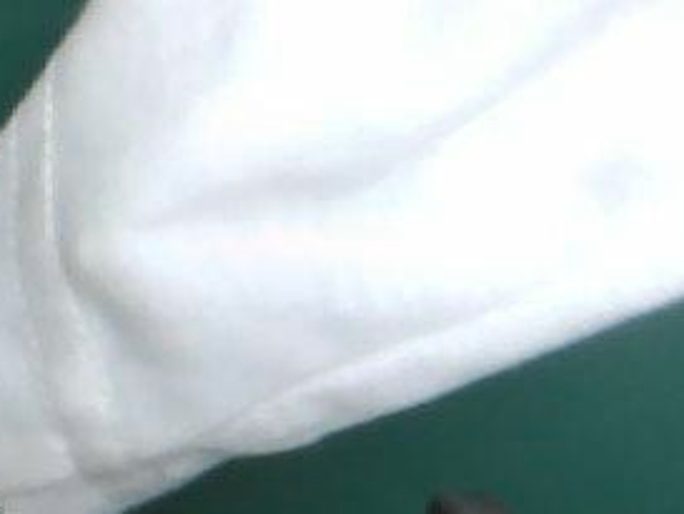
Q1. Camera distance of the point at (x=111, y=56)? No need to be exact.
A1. 0.14 m

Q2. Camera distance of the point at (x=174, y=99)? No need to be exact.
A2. 0.14 m

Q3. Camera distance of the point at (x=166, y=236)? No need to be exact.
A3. 0.14 m

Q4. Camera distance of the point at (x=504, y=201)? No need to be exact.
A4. 0.14 m

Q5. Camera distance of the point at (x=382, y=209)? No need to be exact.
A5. 0.14 m

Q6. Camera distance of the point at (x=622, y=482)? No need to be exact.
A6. 0.17 m

